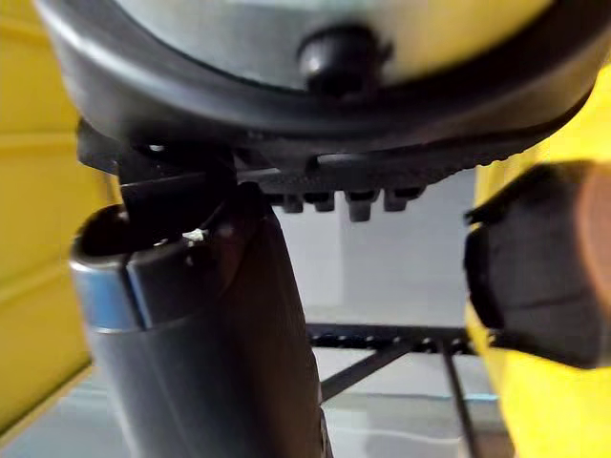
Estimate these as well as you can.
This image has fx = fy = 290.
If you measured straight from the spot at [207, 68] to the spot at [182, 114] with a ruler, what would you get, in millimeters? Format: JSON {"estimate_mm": 10}
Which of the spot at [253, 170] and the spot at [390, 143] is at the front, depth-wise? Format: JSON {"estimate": "spot at [390, 143]"}
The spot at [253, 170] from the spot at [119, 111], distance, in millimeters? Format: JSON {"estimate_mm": 34}
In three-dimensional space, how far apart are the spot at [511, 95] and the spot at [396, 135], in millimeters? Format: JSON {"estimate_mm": 22}
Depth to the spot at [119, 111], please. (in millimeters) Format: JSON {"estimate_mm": 58}
